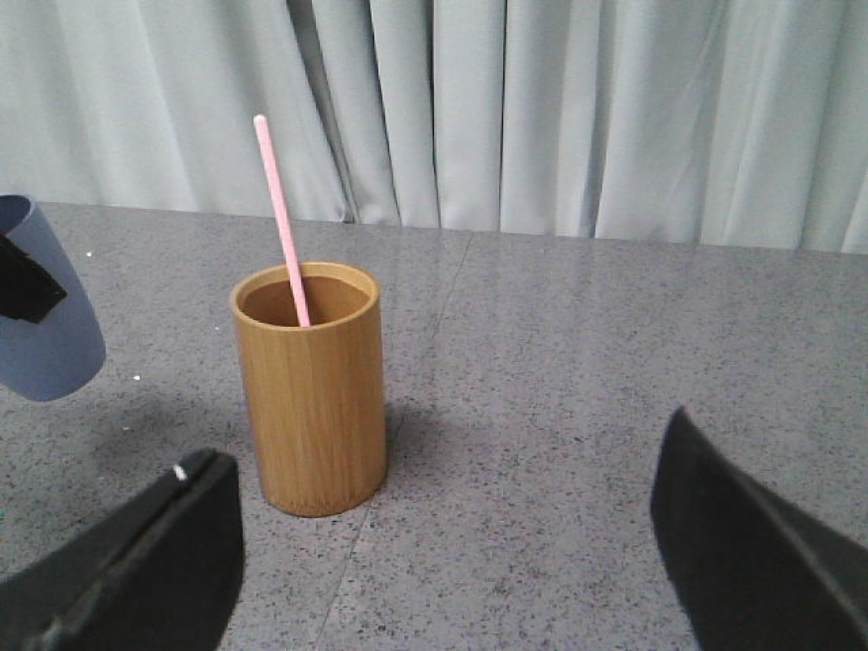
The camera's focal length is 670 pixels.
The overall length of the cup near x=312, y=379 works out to 15.0 cm.
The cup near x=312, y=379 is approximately 7.6 cm in width.
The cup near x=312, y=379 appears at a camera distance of 34.9 cm.
